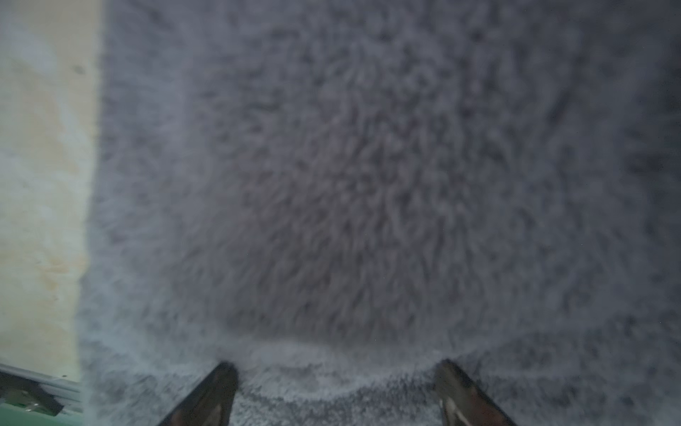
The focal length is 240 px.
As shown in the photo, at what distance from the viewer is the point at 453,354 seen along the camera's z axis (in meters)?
0.092

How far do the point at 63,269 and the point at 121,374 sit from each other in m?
0.071

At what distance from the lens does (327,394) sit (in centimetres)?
10.1

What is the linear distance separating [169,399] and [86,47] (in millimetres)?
128

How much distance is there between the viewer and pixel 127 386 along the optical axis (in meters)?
0.111

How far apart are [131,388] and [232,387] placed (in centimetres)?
5.9

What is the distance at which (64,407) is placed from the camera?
0.279 meters

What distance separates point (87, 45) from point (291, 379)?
12.9 cm

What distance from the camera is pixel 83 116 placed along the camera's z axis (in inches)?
3.42

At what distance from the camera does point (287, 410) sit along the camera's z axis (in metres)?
0.101

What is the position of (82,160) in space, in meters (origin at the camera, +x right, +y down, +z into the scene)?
(-0.102, -0.023, 0.096)

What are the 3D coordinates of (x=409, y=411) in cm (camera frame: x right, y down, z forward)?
(3.1, 7.4, 10.0)

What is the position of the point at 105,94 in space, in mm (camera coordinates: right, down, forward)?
(-82, -42, 84)

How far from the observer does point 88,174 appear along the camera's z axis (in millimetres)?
98

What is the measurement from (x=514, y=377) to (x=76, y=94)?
0.617 feet

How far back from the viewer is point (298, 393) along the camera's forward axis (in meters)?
0.101

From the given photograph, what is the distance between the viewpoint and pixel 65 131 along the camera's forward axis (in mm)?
91
